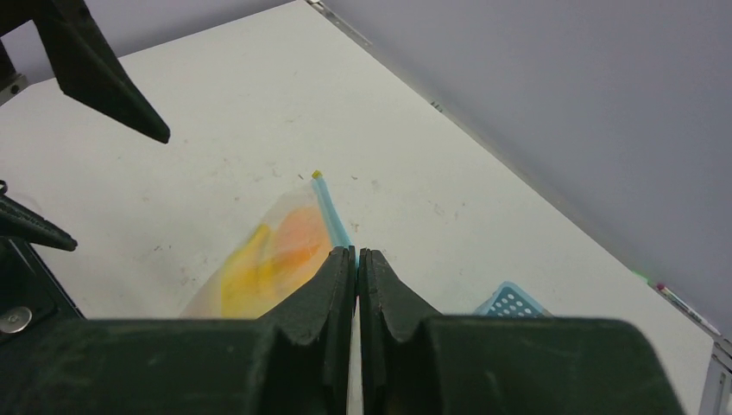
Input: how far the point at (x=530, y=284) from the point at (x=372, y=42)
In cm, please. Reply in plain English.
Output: Somewhere around 63.7 cm.
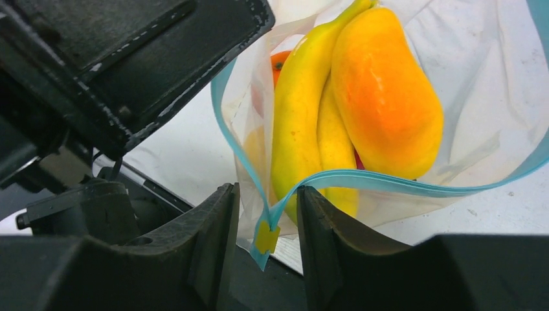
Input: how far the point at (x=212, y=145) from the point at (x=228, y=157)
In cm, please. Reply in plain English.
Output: Somewhere around 2.8 cm.
